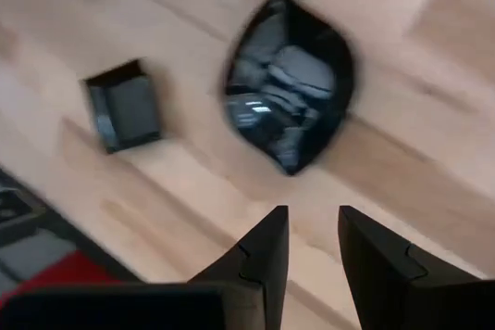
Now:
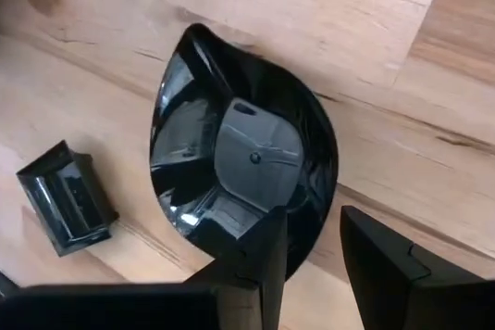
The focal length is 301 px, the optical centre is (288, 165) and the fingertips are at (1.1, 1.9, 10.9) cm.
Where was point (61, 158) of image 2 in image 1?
[121, 76]
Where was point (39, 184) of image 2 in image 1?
[97, 93]
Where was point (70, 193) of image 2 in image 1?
[128, 102]
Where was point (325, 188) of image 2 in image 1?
[337, 114]
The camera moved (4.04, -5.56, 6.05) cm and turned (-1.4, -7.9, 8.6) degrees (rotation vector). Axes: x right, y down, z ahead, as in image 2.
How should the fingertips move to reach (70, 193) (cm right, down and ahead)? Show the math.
Same point in image 1: (128, 102)
Lens distortion: small
Corrected for the turn = (128, 102) rotated by (1.4, 7.9, -8.6) degrees = (170, 119)
Shift in x = 170 - 70 = 100 px
Pixels from centre = 170 - 288 = -118 px
Depth = (focal length × move right - pixels from centre × move ahead) / shift = (301 × 4.04 - (-118) × 6.05) / 100 = (1216.04 - (-713.9)) / 100 = 1929.94 / 100 = 19.3 cm
Right of the camera ≈ -14.2 cm
Down from the camera ≈ 1.8 cm
Offset = (right, down, depth) - fingertips = (-14.2, 1.8, 19.3) - (1.1, 1.9, 10.9) = (-15.3, -0.1, 8.4) cm
Would closing now pinch that exact spot? no
